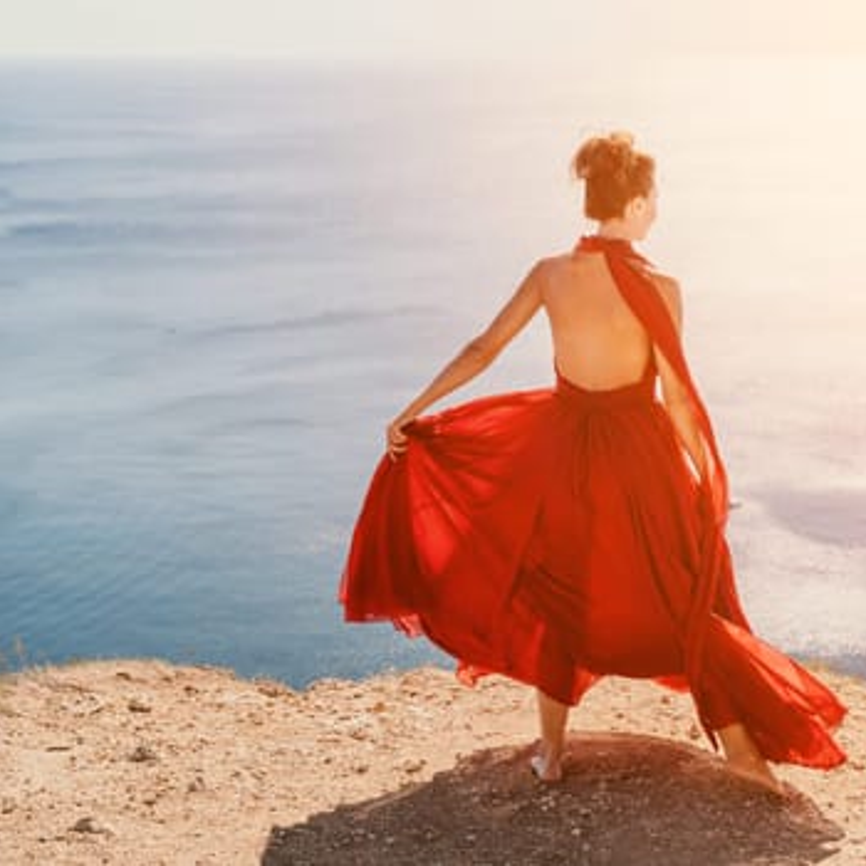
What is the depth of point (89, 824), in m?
6.152
